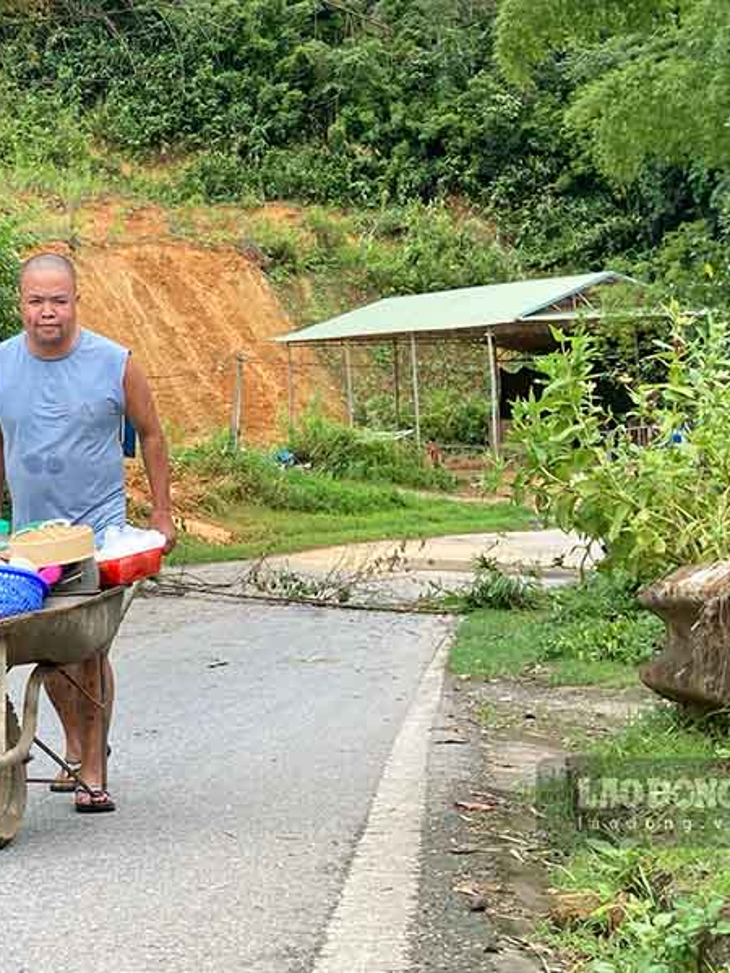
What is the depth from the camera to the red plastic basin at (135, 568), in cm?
623.8
